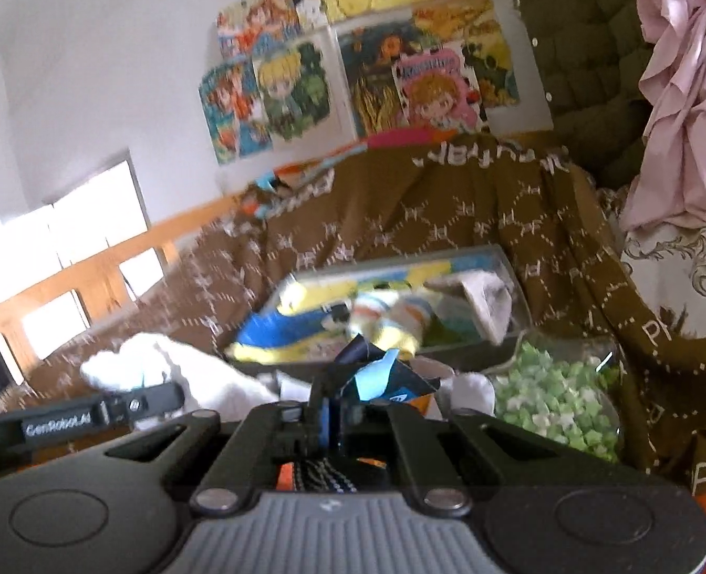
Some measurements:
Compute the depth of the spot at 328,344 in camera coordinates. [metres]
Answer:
0.487 metres
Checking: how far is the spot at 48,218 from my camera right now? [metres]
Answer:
1.774 metres
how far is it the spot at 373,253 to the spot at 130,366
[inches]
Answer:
20.4 inches
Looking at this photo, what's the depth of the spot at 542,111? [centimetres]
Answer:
100.1 centimetres
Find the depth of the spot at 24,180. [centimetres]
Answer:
181.8 centimetres
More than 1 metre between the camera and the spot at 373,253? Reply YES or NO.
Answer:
NO
